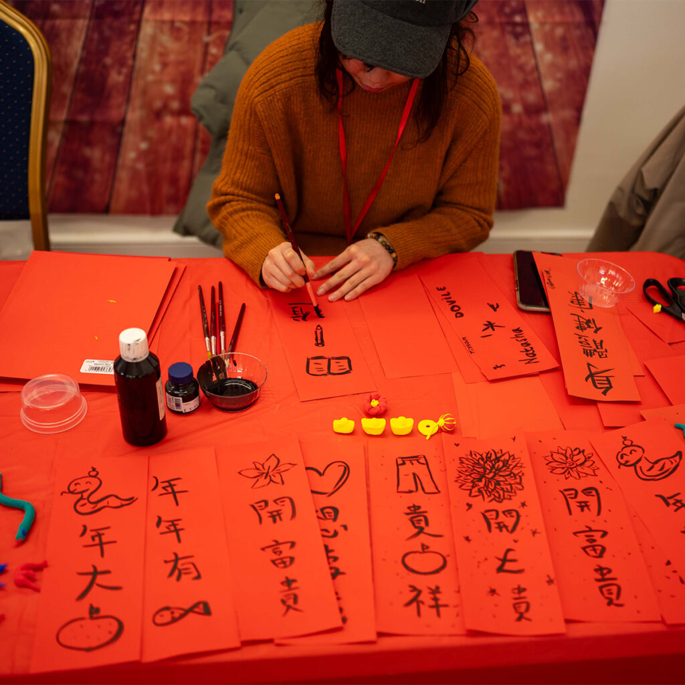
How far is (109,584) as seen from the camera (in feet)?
2.24

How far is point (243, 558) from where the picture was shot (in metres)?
0.72

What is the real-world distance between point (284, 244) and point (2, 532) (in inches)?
26.9

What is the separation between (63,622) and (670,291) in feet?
3.96

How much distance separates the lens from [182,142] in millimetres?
2055

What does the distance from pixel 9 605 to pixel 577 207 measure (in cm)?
228

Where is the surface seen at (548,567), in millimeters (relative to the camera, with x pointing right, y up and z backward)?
(250, -273, -724)

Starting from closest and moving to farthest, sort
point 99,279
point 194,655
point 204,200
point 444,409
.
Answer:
1. point 194,655
2. point 444,409
3. point 99,279
4. point 204,200

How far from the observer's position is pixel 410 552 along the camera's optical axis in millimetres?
736

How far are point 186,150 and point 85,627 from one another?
1.74 metres

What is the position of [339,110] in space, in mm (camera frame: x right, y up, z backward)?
(-6, 496, -1272)

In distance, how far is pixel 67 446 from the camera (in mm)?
844

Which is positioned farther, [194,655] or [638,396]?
[638,396]

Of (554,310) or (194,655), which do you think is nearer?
(194,655)

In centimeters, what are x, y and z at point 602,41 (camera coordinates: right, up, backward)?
(90, 104, -207)

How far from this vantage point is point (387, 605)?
684mm

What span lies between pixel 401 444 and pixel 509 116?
5.46ft

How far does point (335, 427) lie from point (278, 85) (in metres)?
0.75

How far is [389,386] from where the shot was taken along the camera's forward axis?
99 centimetres

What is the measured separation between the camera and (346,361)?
3.37ft

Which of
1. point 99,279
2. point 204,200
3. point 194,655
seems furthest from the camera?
point 204,200

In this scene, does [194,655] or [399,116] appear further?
[399,116]

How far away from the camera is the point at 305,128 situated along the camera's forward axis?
4.24 ft
